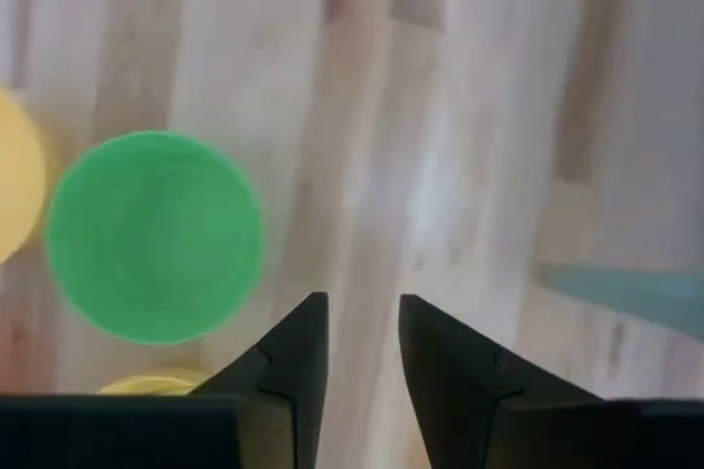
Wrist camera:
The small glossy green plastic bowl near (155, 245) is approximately 119 mm in width.
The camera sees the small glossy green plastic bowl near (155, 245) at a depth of 276 mm.
